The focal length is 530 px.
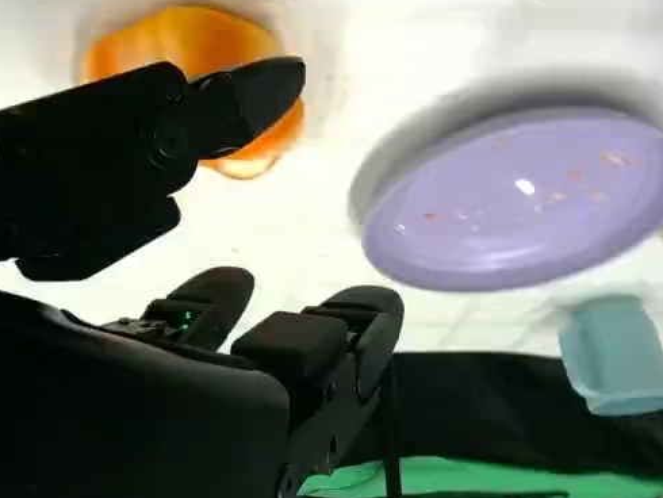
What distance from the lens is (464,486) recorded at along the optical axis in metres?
0.97

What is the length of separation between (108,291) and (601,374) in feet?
1.50

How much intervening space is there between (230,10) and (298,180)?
12.1 cm

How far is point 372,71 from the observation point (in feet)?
0.87

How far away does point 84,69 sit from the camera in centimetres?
24.7

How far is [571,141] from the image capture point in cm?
31.6

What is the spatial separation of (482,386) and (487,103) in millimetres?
716

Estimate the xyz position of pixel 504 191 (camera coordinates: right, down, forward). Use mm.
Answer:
(113, -37, 357)

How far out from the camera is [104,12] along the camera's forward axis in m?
0.23

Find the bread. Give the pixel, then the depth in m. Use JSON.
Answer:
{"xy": [154, 38], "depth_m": 0.221}

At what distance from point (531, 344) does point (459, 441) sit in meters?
0.33

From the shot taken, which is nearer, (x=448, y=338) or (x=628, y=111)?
(x=628, y=111)

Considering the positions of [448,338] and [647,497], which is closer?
[448,338]

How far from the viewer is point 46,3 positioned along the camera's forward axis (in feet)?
0.71

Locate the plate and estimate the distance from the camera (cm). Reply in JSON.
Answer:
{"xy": [527, 202], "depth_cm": 37.0}

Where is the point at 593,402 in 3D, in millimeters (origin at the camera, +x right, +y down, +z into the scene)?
(252, 149, 519)

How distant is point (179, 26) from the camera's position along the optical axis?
0.22m

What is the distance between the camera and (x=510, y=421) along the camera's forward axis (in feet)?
2.98

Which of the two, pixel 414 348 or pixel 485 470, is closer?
pixel 414 348
